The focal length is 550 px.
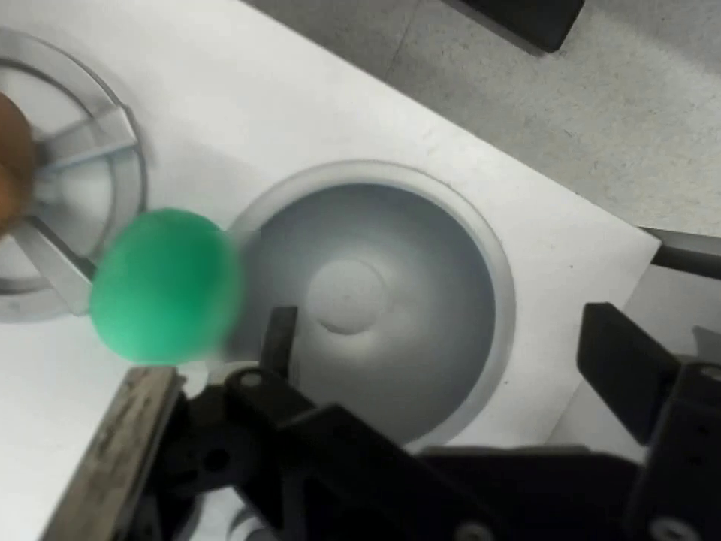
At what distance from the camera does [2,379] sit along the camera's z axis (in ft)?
0.919

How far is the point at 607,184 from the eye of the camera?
77.1 cm

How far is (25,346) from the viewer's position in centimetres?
27.8

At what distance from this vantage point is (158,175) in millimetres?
273

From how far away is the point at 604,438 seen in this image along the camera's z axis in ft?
0.862

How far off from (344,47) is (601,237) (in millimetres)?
504

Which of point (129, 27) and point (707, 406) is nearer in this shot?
point (707, 406)

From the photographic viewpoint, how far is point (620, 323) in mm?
148

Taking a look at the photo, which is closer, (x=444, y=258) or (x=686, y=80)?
(x=444, y=258)

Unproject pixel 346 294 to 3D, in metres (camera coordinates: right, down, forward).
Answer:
(-0.008, 0.014, 0.323)

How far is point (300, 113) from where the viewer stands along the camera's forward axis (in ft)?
0.901

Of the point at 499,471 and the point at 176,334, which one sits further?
the point at 176,334

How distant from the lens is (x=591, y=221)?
29.4 centimetres

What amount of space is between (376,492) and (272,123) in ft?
0.740

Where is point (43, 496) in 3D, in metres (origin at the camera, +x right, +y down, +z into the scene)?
(-0.171, 0.122, 0.292)

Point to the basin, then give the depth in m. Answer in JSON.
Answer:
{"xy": [405, 376], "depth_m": 0.314}

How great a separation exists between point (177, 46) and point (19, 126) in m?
0.083

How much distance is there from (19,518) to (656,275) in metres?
0.360
